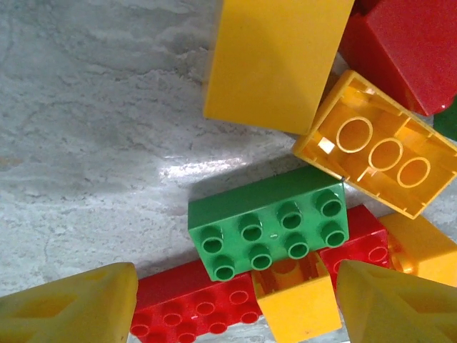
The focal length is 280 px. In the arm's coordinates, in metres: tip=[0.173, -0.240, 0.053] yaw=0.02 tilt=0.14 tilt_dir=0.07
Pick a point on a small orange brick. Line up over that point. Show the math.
Small orange brick: pixel (296, 304)
Where the gripper would land: (228, 236)
Offset right in the picture ≈ 0.027 m
Offset up in the picture ≈ -0.031 m
Picture right, in the arm's axes = (cos(yaw), sin(yaw)) = (cos(0.02), sin(0.02)) = (1.000, 0.020)
Picture up, in the arm's axes = (-sin(yaw), cos(yaw)) = (-0.020, 1.000)
Move = offset right * picture right + offset up * picture up = 0.027 * (1.000, 0.020) + (-0.031) * (-0.020, 1.000) = (0.028, -0.030) m
Target = tip + move = (0.173, -0.240) + (0.028, -0.030) = (0.201, -0.270) m
Length of the move = sqrt(0.028^2 + (-0.030)^2) = 0.041 m
Lined up before the move (within 0.02 m)? 0.041 >= 0.02, so no
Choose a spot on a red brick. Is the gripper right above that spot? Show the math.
Red brick: pixel (193, 307)
Where the gripper would land: (228, 236)
Offset right in the picture ≈ -0.017 m
Offset up in the picture ≈ -0.041 m
Picture right, in the arm's axes = (cos(yaw), sin(yaw)) = (cos(0.02), sin(0.02)) = (1.000, 0.020)
Picture up, in the arm's axes = (-sin(yaw), cos(yaw)) = (-0.020, 1.000)
Move = offset right * picture right + offset up * picture up = -0.017 * (1.000, 0.020) + (-0.041) * (-0.020, 1.000) = (-0.016, -0.041) m
Target = tip + move = (0.173, -0.240) + (-0.016, -0.041) = (0.157, -0.281) m
Length of the move = sqrt((-0.016)^2 + (-0.041)^2) = 0.044 m
Lined up (within 0.02 m)? 0.044 >= 0.02, so no
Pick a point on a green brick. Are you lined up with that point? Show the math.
Green brick: pixel (268, 229)
Where the gripper would land: (228, 236)
Offset right in the picture ≈ 0.017 m
Offset up in the picture ≈ 0.002 m
Picture right, in the arm's axes = (cos(yaw), sin(yaw)) = (cos(0.02), sin(0.02)) = (1.000, 0.020)
Picture up, in the arm's axes = (-sin(yaw), cos(yaw)) = (-0.020, 1.000)
Move = offset right * picture right + offset up * picture up = 0.017 * (1.000, 0.020) + 0.002 * (-0.020, 1.000) = (0.017, 0.002) m
Target = tip + move = (0.173, -0.240) + (0.017, 0.002) = (0.190, -0.238) m
Length of the move = sqrt(0.017^2 + 0.002^2) = 0.017 m
Lined up (within 0.02 m)? 0.017 < 0.02, so yes
